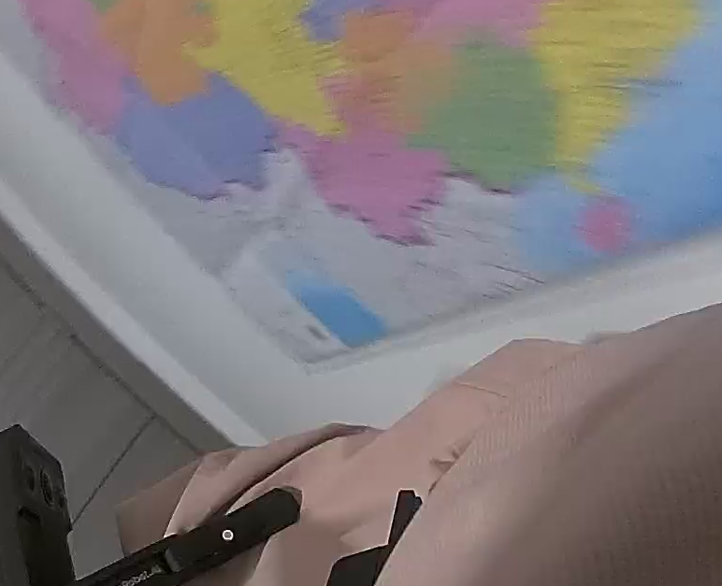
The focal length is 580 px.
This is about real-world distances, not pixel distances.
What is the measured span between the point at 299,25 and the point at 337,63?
0.031 metres

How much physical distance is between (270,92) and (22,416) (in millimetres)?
1209

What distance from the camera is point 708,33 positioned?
167 mm

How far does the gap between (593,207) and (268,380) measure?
0.772 meters

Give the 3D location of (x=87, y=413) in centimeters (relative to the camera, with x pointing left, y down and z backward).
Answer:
(67.6, 26.8, -127.7)

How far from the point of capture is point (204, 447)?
1371 mm

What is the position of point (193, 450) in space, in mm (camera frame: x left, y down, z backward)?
(426, 375, -1358)

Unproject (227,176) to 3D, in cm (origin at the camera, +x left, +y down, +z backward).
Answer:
(11.8, -10.3, -49.2)

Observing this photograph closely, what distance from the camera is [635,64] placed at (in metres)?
0.199

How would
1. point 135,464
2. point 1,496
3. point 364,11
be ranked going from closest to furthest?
point 1,496 → point 364,11 → point 135,464

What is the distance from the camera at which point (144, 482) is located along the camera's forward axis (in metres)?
1.286

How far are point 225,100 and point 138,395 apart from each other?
1.108 m

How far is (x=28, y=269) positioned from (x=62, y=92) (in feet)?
2.871

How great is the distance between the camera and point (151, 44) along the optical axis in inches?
15.75

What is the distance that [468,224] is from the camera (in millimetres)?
346

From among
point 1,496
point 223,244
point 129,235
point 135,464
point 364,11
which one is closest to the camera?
point 1,496

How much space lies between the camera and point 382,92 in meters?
0.305

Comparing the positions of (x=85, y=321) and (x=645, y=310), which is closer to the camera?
(x=645, y=310)

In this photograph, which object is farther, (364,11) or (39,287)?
(39,287)

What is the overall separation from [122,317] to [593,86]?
1.348 m

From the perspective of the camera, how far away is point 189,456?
1350 millimetres

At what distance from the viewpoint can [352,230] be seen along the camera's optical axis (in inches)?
17.25

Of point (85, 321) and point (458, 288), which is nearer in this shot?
point (458, 288)
